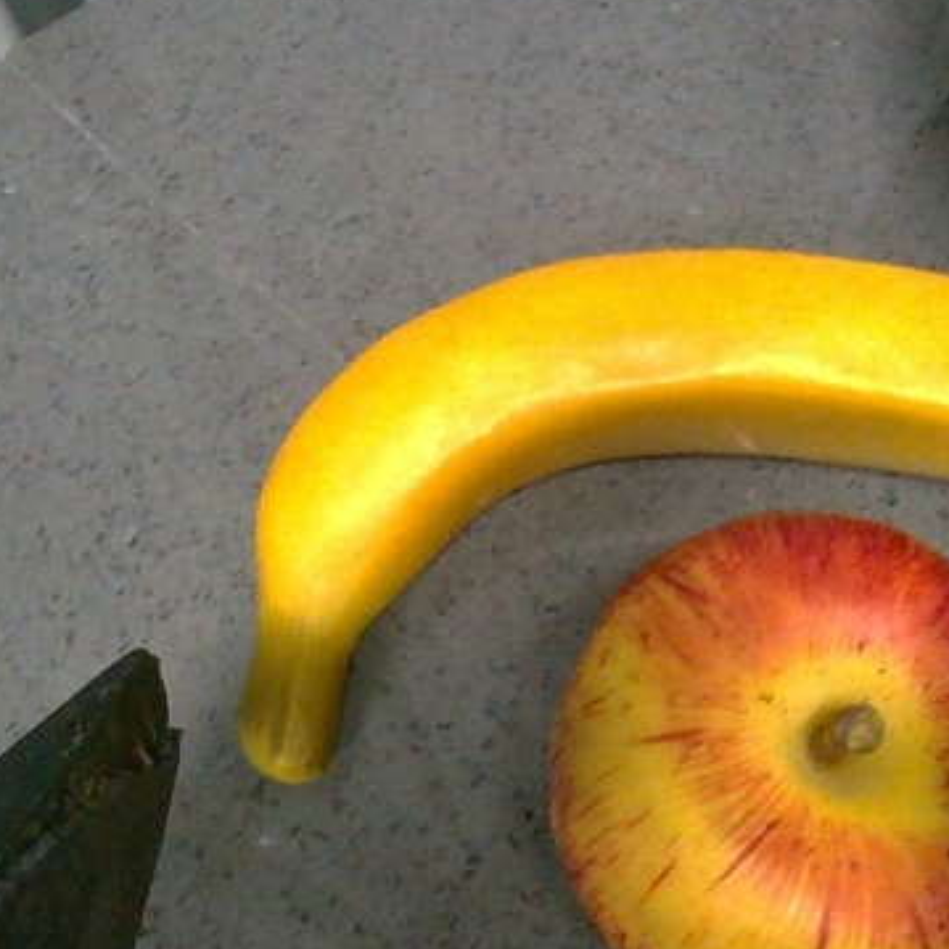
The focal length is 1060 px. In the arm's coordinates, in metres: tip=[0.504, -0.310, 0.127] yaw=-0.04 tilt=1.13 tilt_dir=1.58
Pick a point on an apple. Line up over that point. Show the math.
Apple: pixel (810, 783)
Spot straight below the gripper: (594, 750)
Error right in the picture ≈ 0.025 m
Error up in the picture ≈ -0.004 m
Picture right, in the arm's axes = (cos(yaw), sin(yaw)) = (cos(-0.04), sin(-0.04)) = (0.999, -0.040)
Picture up, in the arm's axes = (-sin(yaw), cos(yaw)) = (0.040, 0.999)
Move = error right × picture right + error up × picture up = 0.025 × (0.999, -0.040) + (-0.004) × (0.040, 0.999) = (0.025, -0.005) m
Goal = tip + move = (0.504, -0.310) + (0.025, -0.005) = (0.529, -0.315) m
Distance to move = √(0.025² + (-0.005)²) = 0.025 m
Lined up before moving (within 0.02 m)? 0.025 ≥ 0.02, so no
